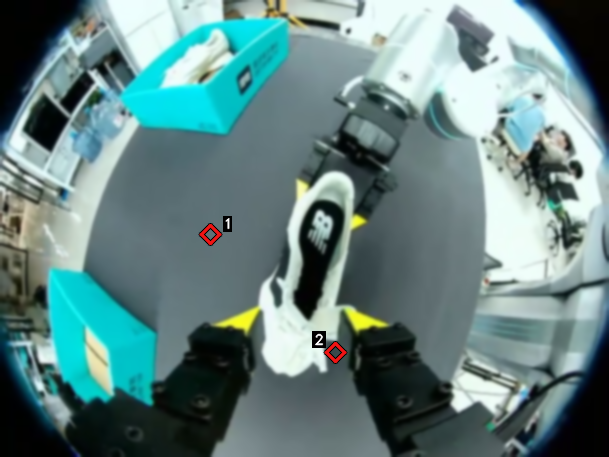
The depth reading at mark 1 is 32.3 cm.
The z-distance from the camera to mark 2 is 29.7 cm.
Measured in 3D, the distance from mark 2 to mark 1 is 29.6 cm.
